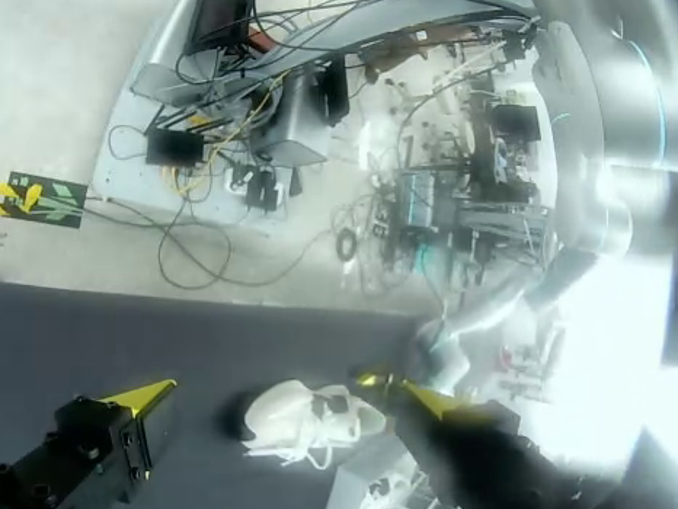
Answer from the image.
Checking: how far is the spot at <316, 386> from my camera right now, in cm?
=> 53.1 centimeters
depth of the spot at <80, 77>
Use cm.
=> 63.3 centimeters
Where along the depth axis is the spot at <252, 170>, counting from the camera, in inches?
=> 43.4 inches
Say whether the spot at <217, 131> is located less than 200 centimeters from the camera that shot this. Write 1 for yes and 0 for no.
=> 1
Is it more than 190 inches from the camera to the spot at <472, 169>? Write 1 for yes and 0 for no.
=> 0
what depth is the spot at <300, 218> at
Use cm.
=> 152.6 centimeters
